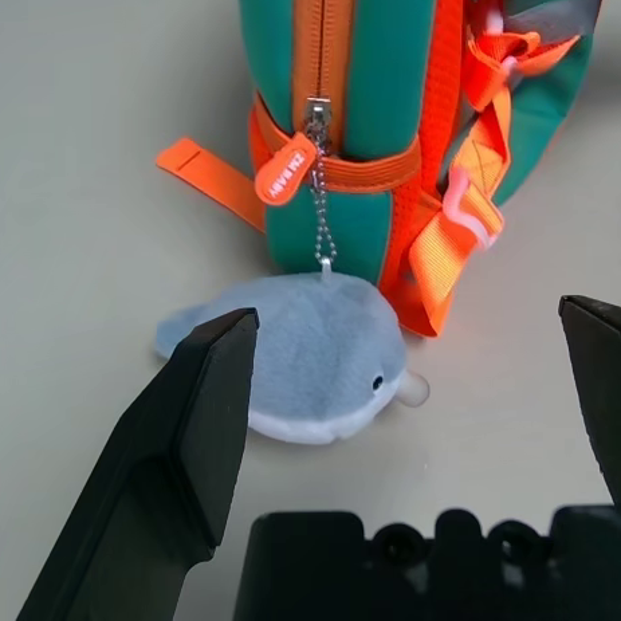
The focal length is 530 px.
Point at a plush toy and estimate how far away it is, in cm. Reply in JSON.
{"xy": [331, 352], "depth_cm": 20.7}
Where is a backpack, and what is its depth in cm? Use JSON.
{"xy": [405, 114], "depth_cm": 17.9}
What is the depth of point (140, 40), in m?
0.338
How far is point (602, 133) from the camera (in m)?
0.386
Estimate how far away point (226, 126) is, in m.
0.315
